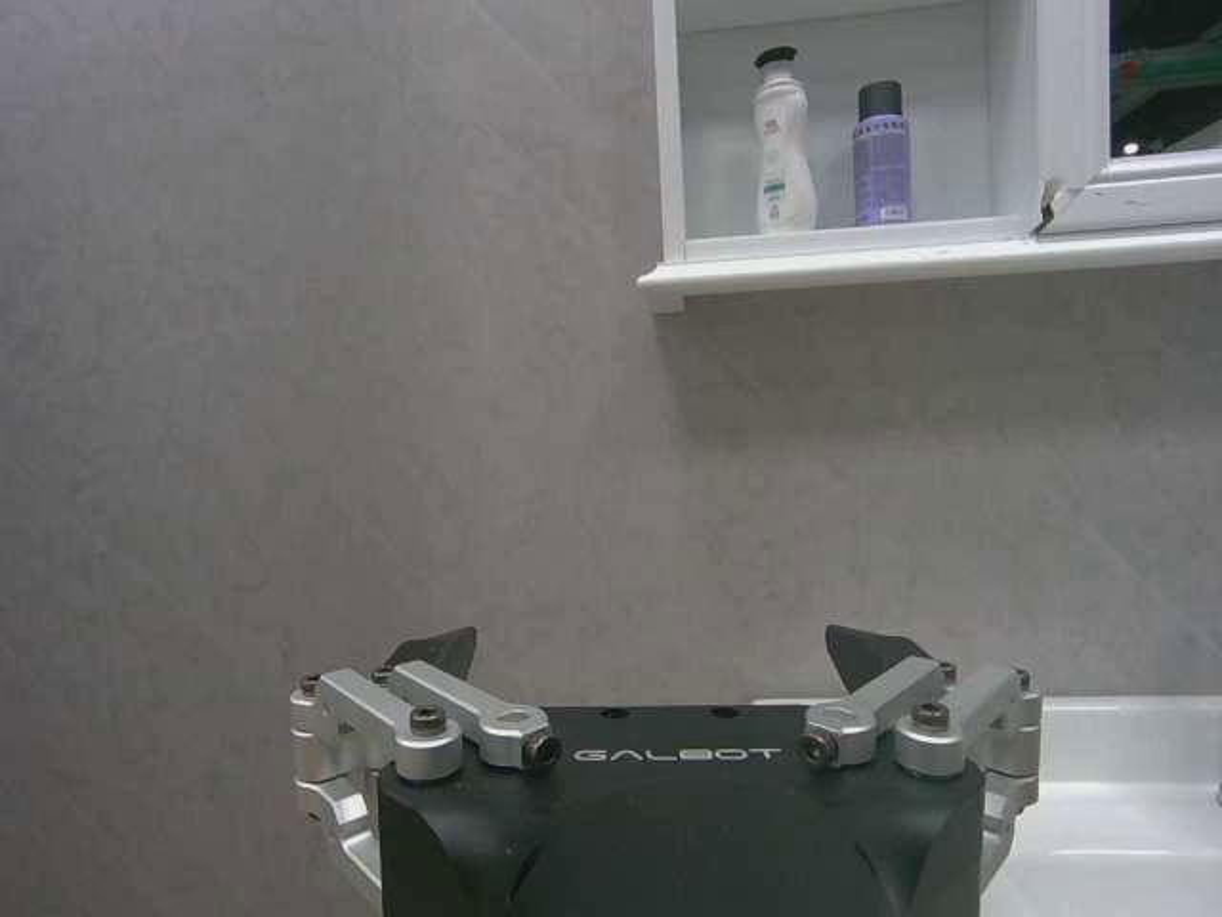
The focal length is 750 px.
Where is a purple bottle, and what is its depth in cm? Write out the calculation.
Position in the image: (879, 155)
Endpoints: (855, 153), (910, 151)
Size in the image = √((910 - 855)² + (153 - 151)²) = 55 px
Real size ≈ 4.2 cm
Depth = focal length · real size / size in the image = 750 · 4.2 / 55 = 57.3 cm
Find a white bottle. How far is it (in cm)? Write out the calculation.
Position in the image: (781, 144)
Endpoints: (779, 48), (788, 230)
Size in the image = √((788 - 779)² + (230 - 48)²) = 182 px
Real size ≈ 14.2 cm
Depth = focal length · real size / size in the image = 750 · 14.2 / 182 = 58.5 cm
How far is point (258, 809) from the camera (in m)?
0.79
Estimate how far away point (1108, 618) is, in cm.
65.8
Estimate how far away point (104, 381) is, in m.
0.77
